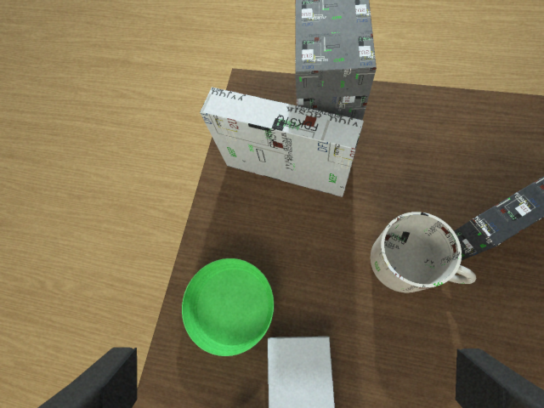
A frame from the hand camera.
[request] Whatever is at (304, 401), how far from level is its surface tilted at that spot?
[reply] Roughly 0 deg.
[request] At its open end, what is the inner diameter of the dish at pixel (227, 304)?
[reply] Roughly 11.9 cm.
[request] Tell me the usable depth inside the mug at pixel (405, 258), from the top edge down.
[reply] Roughly 7.4 cm.
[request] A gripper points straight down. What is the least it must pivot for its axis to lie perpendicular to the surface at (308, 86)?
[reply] Roughly 90 deg.
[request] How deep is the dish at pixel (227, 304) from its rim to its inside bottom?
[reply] Roughly 3.1 cm.
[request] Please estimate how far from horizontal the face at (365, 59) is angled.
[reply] Roughly 0 deg.
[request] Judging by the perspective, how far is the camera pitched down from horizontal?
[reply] Roughly 69 deg.
